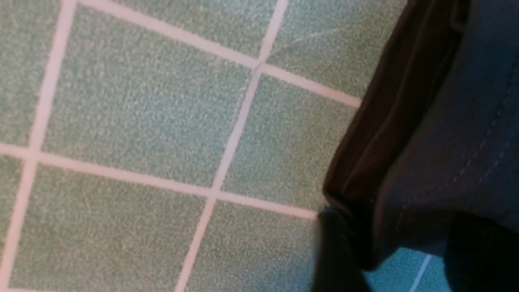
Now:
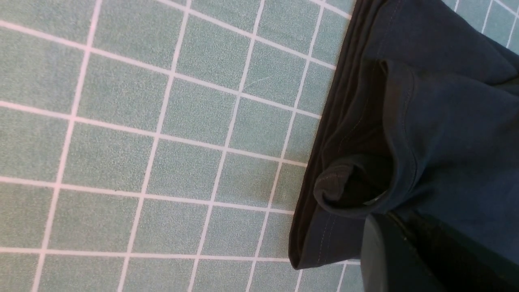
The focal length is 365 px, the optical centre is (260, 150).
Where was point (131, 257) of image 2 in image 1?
out of view
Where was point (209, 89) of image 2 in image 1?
[153, 37]
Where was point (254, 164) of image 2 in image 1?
[259, 223]
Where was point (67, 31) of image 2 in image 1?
out of view
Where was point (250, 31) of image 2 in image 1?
out of view
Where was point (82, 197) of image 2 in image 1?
out of view
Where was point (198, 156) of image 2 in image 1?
[120, 202]
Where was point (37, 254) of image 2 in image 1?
out of view
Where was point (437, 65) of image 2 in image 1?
out of view
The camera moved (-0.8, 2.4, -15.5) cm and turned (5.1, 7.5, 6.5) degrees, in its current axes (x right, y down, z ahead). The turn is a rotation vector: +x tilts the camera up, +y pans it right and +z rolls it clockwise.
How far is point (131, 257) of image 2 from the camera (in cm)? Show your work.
Same point in image 1: out of view, so can't triangulate
Depth by eye ≈ 23.9 cm
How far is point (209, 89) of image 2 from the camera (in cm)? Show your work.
Same point in image 1: (153, 37)
Lens distortion: small
With the camera's turn undone = (153, 37) rotated by (-5.1, -7.5, -6.5) degrees = (91, 83)
Disparity in x = 91 - 209 = -118 px
Pixels from centre = 91 - 260 = -169 px
Depth = (focal length * move right - pixels from centre * move ahead) / disparity = (365 * (-0.8) - (-169) * (-15.5)) / (-118) = (-292 - 2619.5) / (-118) = -2911.5 / (-118) = 24.7 cm
